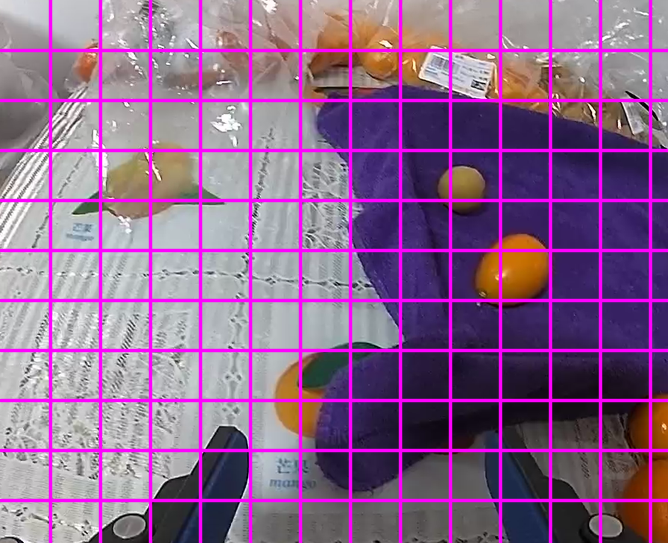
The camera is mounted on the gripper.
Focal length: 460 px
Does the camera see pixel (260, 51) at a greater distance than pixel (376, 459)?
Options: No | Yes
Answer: Yes
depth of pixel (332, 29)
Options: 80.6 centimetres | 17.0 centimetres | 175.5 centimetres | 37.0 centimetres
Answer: 37.0 centimetres
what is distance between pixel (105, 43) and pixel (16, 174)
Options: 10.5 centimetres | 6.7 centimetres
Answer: 10.5 centimetres
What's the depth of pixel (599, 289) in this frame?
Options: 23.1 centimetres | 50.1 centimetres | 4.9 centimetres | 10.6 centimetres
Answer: 23.1 centimetres
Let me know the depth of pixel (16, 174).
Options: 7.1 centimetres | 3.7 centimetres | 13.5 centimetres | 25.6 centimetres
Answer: 25.6 centimetres
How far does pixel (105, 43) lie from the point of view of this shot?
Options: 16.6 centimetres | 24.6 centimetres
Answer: 24.6 centimetres
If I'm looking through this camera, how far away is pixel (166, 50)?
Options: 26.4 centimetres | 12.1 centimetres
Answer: 26.4 centimetres
